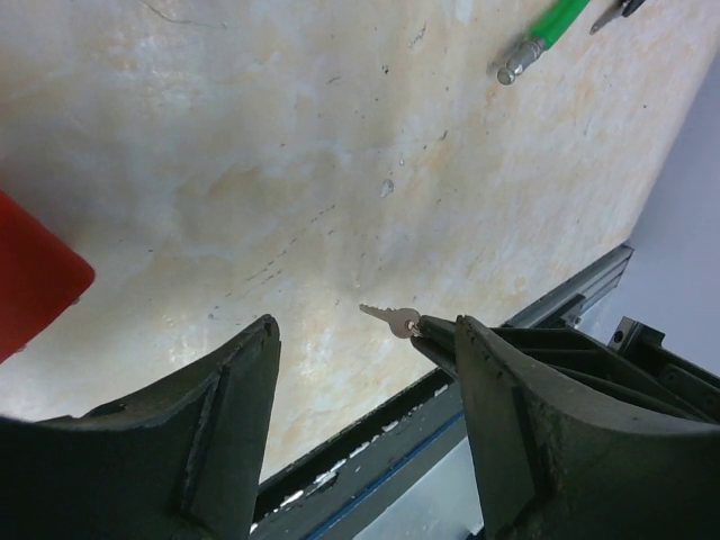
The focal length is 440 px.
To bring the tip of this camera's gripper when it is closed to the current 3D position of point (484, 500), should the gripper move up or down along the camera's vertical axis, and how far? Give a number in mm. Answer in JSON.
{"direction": "down", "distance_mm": 39}

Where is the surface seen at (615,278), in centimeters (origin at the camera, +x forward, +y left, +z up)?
(72.5, -41.6, -1.3)

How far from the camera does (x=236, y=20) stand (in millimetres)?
125

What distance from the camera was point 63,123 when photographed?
0.352ft

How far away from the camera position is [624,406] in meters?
0.077

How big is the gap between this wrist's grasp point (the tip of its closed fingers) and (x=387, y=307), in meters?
0.108

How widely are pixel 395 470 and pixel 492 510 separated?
0.292 metres

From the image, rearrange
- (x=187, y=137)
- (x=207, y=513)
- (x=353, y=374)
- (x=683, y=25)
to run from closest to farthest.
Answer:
(x=207, y=513) < (x=187, y=137) < (x=353, y=374) < (x=683, y=25)

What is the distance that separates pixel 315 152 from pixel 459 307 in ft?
0.657

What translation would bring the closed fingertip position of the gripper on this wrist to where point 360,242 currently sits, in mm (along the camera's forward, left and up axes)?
(63, 3, 33)

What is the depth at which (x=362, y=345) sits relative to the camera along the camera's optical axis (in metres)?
0.256

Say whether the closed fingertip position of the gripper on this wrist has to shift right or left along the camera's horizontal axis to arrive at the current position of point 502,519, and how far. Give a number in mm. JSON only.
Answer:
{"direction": "right", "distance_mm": 29}

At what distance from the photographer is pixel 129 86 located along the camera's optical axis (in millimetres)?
114

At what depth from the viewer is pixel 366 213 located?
0.672ft

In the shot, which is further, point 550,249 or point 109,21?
point 550,249

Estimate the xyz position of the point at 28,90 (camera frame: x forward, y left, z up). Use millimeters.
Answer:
(100, 77, 41)

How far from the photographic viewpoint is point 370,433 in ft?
1.057

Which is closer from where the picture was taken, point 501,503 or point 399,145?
point 501,503

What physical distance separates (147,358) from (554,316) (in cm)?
48.0

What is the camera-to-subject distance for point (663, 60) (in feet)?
1.346

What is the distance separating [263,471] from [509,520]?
18.3 cm

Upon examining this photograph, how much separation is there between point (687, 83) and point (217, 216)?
1.965ft

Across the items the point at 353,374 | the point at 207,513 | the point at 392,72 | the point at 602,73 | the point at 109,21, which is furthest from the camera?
the point at 602,73

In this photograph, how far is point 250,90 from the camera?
0.452ft

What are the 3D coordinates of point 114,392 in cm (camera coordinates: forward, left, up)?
(15.2, 8.8, -4.2)

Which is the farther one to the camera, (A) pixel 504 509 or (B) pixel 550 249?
(B) pixel 550 249

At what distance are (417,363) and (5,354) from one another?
0.257 m
